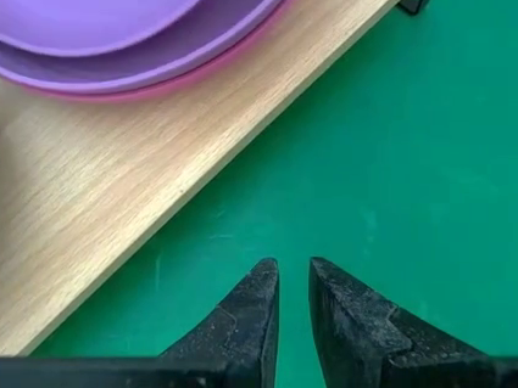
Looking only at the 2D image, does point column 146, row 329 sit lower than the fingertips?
Yes.
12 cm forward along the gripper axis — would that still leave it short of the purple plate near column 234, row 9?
no
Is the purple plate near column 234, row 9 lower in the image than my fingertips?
No.
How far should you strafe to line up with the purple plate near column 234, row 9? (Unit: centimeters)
Just about 2 cm to the left.
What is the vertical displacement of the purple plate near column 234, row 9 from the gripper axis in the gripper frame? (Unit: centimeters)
It's 8 cm up.
